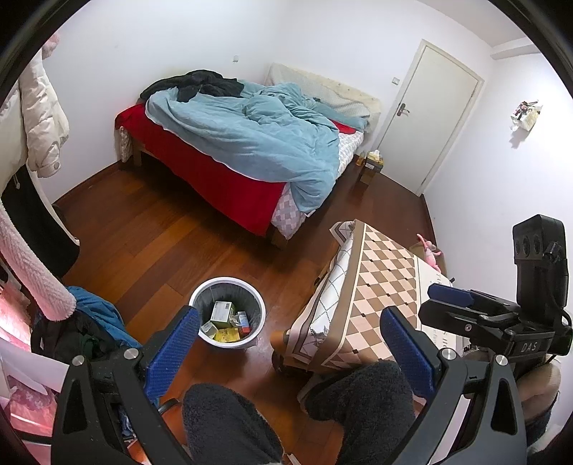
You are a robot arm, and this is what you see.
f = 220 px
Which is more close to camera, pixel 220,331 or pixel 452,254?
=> pixel 220,331
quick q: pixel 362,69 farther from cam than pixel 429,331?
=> yes
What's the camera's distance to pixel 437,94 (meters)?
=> ~1.75 meters
